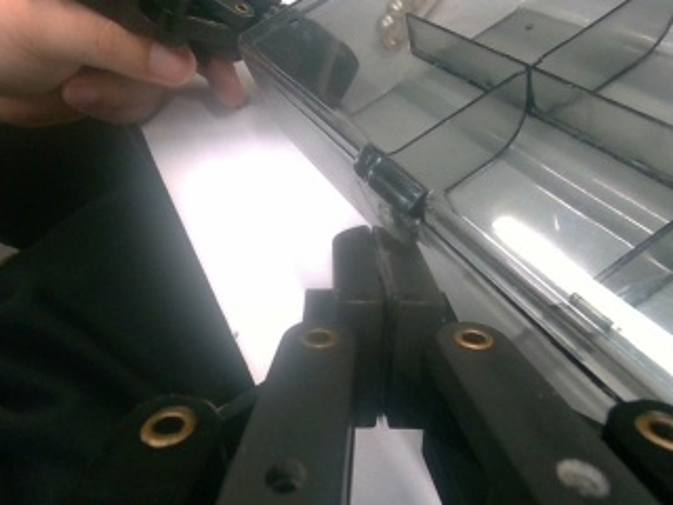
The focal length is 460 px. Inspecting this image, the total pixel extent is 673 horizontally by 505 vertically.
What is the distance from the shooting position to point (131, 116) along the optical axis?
0.757 ft

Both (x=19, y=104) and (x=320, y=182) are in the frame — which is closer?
(x=320, y=182)

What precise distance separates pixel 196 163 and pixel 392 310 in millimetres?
147

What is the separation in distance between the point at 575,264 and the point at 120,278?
23.3 cm

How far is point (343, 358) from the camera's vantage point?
0.223ft

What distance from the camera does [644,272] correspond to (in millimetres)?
107

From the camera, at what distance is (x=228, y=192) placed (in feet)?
0.585

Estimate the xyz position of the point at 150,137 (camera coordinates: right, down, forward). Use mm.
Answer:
(-92, -57, 225)

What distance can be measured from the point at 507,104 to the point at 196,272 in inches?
4.76

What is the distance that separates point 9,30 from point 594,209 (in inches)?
8.63

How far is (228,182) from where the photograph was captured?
18.2 centimetres

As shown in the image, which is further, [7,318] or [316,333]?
[7,318]

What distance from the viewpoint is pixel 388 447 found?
0.103 meters

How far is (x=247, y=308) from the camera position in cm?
13.9

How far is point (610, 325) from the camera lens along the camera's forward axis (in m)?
0.103

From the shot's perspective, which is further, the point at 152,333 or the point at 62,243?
the point at 62,243

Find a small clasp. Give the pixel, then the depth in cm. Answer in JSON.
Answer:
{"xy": [394, 190], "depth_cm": 8.8}

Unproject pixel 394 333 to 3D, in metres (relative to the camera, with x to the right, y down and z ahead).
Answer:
(0.010, 0.014, 0.078)
